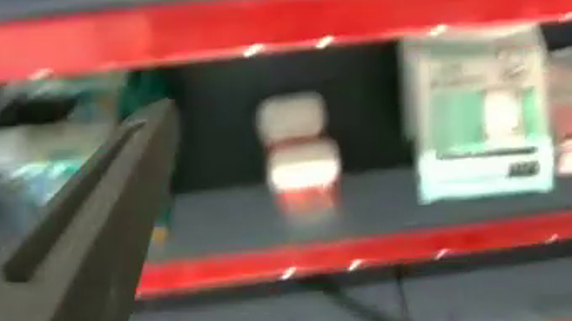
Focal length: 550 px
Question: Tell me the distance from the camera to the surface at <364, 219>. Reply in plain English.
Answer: The distance between the lens and the surface at <364, 219> is 689 millimetres.

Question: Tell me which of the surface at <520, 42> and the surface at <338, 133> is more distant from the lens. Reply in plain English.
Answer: In this photo, of the surface at <520, 42> and the surface at <338, 133>, the more distant one is the surface at <338, 133>.

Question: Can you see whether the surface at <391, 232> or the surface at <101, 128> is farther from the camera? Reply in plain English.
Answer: Comparing how far the surface at <391, 232> and the surface at <101, 128> are from the camera, the farther is the surface at <391, 232>.

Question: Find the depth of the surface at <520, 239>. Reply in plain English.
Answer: The camera depth at the surface at <520, 239> is 686 millimetres.

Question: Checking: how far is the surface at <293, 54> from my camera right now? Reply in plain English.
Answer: Looking through the camera, the surface at <293, 54> is about 787 millimetres away.

